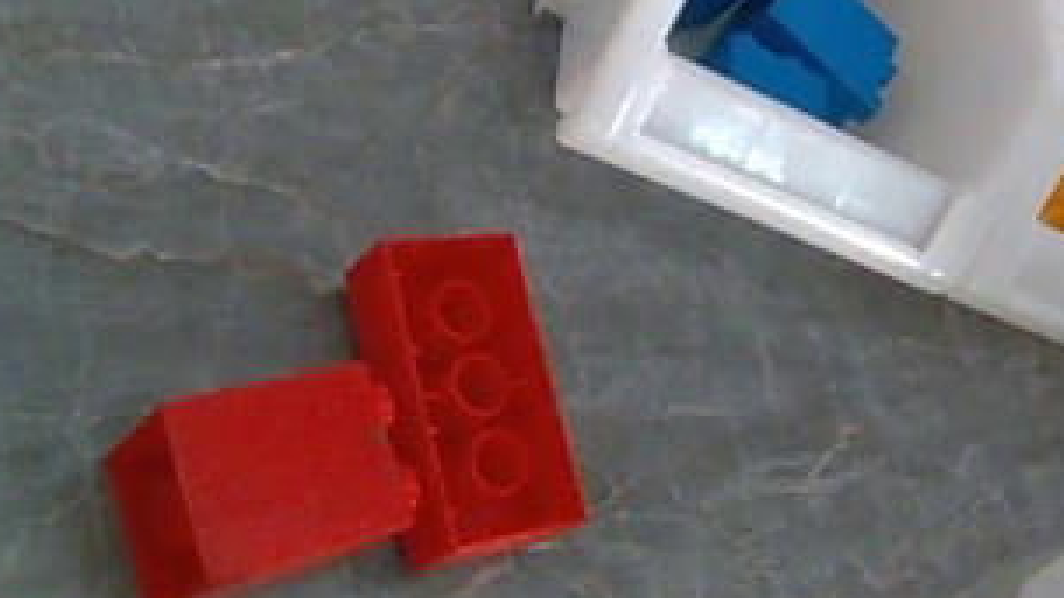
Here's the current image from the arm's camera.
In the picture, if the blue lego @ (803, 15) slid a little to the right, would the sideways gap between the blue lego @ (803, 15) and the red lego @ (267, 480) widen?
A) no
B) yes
B)
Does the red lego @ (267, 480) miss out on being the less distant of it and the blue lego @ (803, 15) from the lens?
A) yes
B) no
B)
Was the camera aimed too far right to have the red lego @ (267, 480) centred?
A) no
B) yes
B)
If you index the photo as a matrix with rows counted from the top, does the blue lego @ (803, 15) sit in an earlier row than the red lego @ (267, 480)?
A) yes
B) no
A)
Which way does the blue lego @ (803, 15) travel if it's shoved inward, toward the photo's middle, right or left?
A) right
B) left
B)
